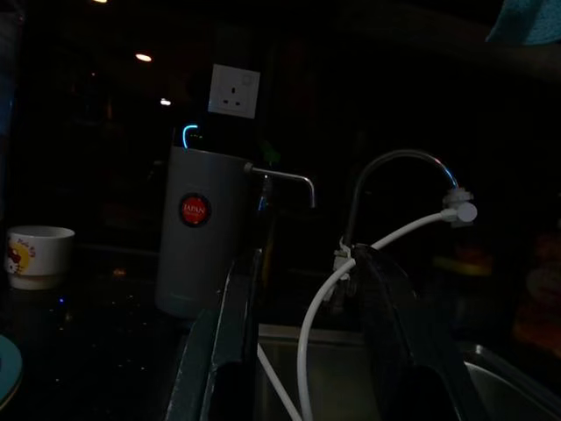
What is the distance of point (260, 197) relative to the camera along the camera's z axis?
0.59 meters

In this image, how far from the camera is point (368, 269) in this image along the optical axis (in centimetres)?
9.0

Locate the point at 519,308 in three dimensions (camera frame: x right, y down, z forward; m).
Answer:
(0.424, 0.192, 0.616)

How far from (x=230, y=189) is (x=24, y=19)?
388 millimetres

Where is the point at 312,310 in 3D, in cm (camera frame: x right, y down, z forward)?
(4.4, 14.4, 45.9)

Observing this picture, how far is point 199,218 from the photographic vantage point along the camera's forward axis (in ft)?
1.68

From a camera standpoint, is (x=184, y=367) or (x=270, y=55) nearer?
(x=184, y=367)

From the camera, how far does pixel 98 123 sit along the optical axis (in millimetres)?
635

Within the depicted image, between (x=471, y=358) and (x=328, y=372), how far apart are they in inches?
10.13

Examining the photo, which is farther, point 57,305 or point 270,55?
point 270,55

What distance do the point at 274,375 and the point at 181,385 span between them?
1.302 feet

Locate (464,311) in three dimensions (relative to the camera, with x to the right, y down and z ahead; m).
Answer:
(0.333, 0.202, 0.629)

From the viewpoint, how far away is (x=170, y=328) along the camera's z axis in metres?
0.50

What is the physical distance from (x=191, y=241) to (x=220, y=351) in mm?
466

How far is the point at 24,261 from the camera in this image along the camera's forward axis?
50.2 centimetres

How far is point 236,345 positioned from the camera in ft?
0.22

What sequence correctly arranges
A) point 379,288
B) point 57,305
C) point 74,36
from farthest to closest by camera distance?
point 74,36
point 57,305
point 379,288

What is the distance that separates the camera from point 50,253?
51.7 cm

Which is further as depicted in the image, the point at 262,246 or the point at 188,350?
the point at 262,246

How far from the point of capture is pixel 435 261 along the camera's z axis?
66.0 centimetres

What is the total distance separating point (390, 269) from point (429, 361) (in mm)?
28

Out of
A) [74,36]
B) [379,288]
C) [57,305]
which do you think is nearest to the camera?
[379,288]

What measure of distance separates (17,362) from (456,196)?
1.919 ft
